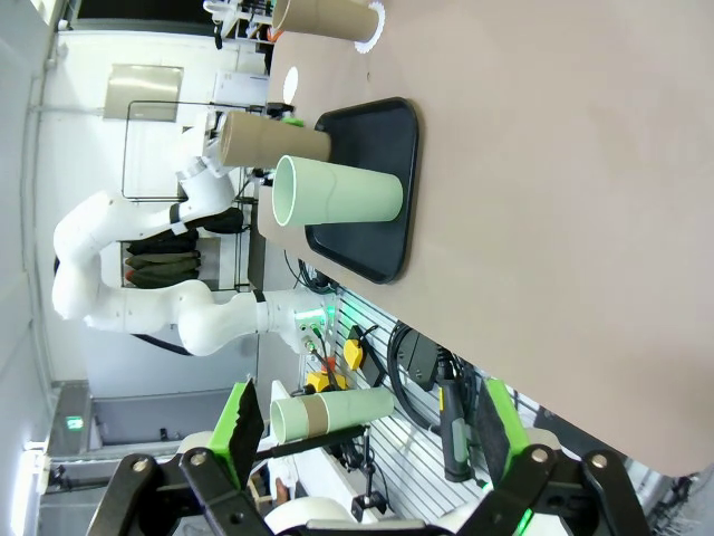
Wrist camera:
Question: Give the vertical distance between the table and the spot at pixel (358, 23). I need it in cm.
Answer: Its height is 3.5 centimetres.

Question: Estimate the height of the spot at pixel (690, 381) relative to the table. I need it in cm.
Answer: Its height is 0.0 centimetres.

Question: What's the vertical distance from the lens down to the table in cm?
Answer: It's 32.5 centimetres up.

